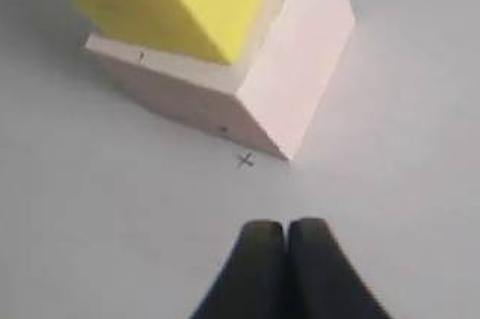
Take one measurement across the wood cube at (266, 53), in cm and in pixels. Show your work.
Physical size ≈ 10.9 cm
Edges: (160, 114), (350, 6)
Apparent size = √((350 - 160)² + (114 - 6)²) = 219 px
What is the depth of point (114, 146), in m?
0.386
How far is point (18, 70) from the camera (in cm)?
42.7
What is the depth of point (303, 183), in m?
0.346
